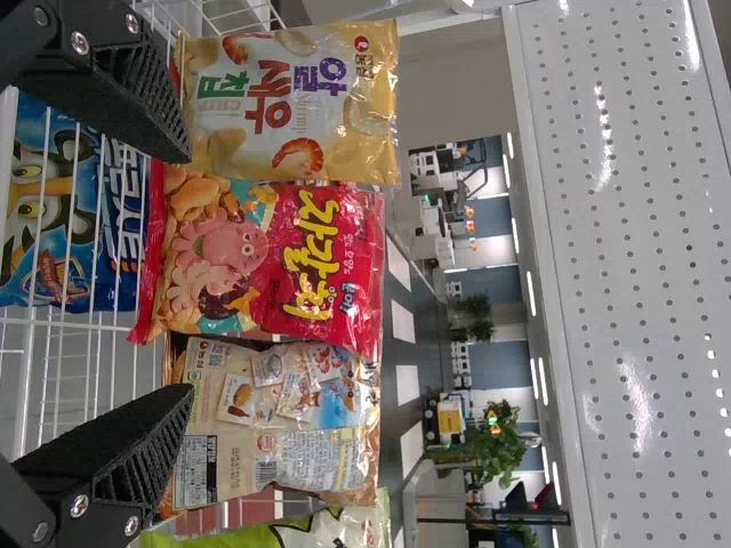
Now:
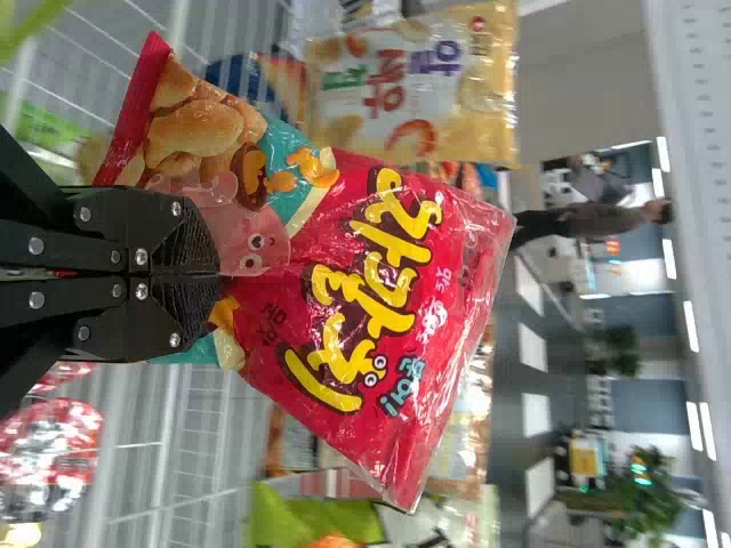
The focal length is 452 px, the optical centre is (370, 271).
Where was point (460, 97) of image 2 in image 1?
[346, 118]
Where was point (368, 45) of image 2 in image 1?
[248, 52]
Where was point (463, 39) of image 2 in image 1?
[348, 58]
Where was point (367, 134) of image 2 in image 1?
[252, 149]
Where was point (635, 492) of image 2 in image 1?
[490, 441]
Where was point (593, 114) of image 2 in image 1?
[455, 108]
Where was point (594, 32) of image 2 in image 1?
[455, 32]
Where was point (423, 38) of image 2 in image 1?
[307, 52]
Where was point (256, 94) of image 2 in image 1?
hidden
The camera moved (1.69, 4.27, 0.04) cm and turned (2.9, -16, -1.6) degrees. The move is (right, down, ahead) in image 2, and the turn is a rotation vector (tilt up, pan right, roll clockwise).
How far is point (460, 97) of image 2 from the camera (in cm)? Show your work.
Match in image 1: (346, 118)
Lens distortion: small
With the camera's turn undone = (346, 118) rotated by (-2.9, 16, 1.6) degrees = (477, 141)
Parallax in y = 141 - 97 = 44 px
Pixels from centre = 141 - 271 = -130 px
Depth = (focal length * move down - pixels from centre * move ahead) / parallax = (452 * 4.27 - (-130) * 0.04) / 44 = (1930.04 - (-5.2)) / 44 = 1935.24 / 44 = 44.0 cm
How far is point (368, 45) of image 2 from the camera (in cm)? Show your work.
Match in image 1: (248, 52)
Lens distortion: small
With the camera's turn undone = (248, 52) rotated by (-2.9, 16, 1.6) degrees = (384, 85)
Parallax in y = 85 - 45 = 40 px
Pixels from centre = 85 - 271 = -186 px
Depth = (focal length * move down - pixels from centre * move ahead) / parallax = (452 * 4.27 - (-186) * 0.04) / 40 = (1930.04 - (-7.44)) / 40 = 1937.48 / 40 = 48.4 cm
